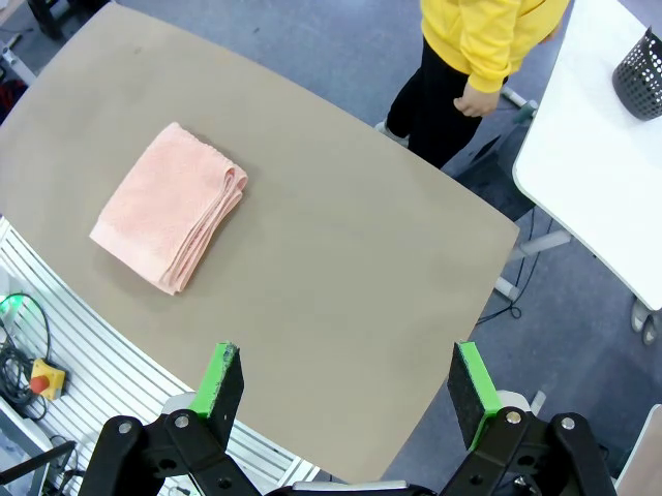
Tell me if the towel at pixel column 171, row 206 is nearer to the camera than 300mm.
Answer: no
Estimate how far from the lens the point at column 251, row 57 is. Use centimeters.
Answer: roughly 169.6cm
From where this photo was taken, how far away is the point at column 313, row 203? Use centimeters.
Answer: roughly 67.9cm
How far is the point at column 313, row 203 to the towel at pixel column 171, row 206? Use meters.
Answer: roughly 0.255m
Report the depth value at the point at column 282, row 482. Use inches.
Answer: roughly 28.1in
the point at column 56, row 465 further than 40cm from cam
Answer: yes
